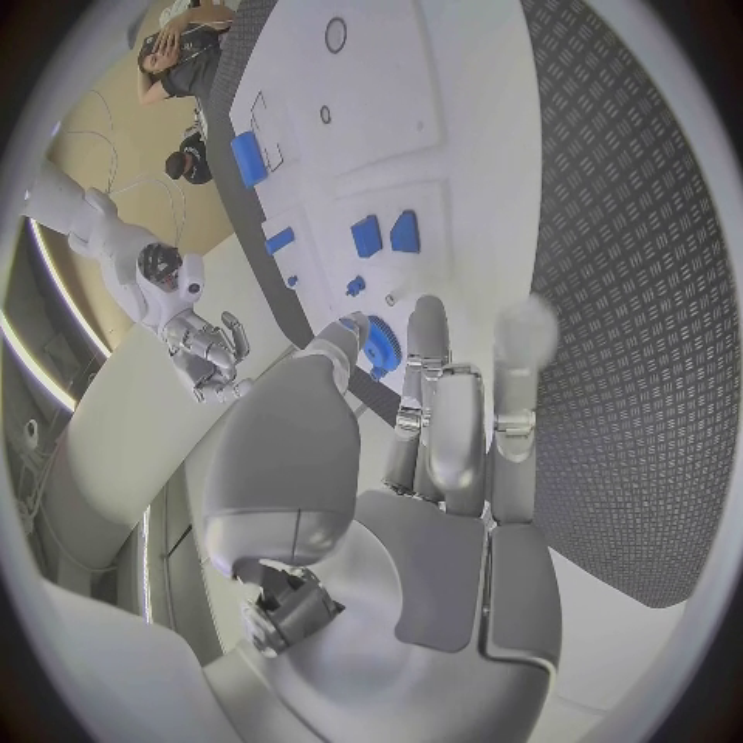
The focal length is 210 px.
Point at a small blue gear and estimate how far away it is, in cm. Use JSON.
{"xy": [383, 352], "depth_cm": 22.7}
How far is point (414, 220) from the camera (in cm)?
12.0
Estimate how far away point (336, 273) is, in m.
0.234
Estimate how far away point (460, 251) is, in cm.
12.0
